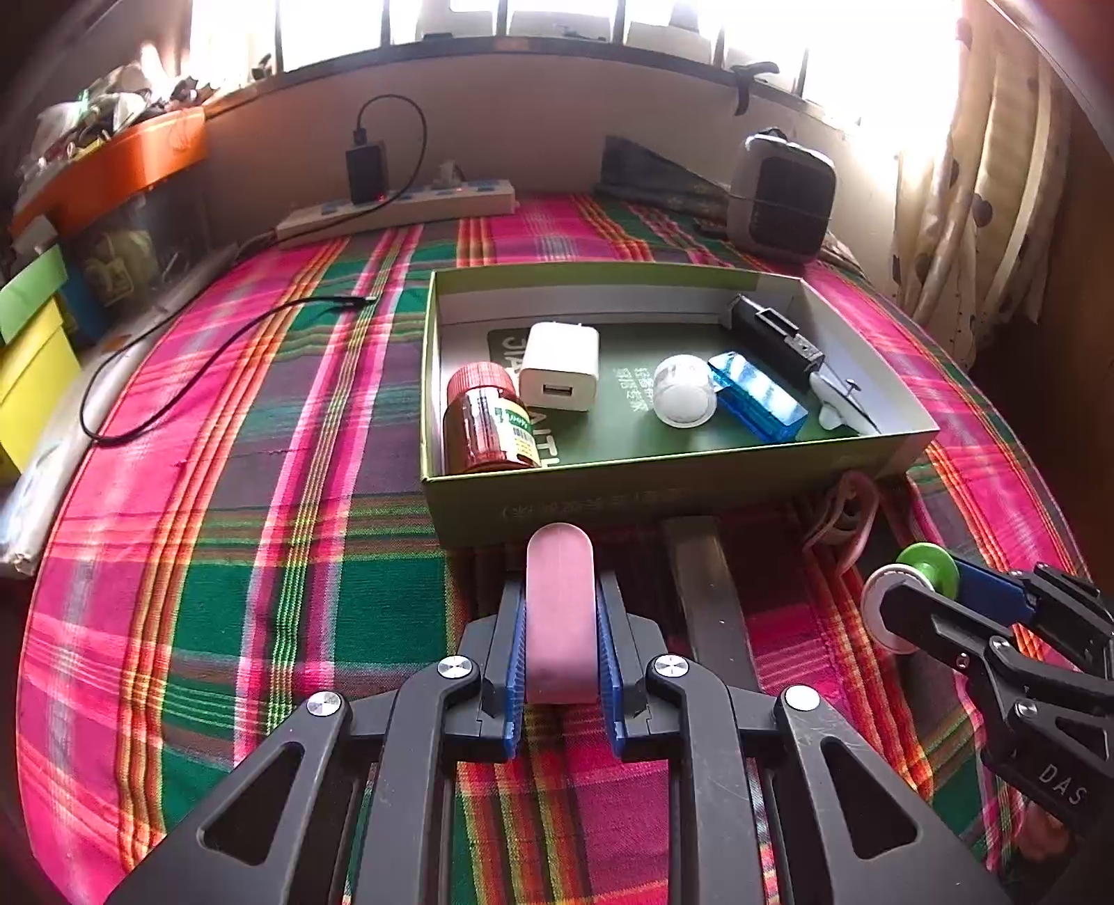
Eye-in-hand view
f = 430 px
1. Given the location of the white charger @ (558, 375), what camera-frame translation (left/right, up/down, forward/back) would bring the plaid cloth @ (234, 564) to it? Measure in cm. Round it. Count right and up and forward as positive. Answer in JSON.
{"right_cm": 12, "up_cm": 7, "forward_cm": 4}
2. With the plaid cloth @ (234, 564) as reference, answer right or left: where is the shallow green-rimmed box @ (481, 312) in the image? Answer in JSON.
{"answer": "right"}
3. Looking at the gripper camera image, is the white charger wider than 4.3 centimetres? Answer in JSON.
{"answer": false}
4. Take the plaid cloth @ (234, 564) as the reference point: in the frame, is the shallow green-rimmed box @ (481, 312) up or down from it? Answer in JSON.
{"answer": "up"}
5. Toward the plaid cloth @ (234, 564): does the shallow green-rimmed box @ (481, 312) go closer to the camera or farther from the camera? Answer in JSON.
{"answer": "closer"}
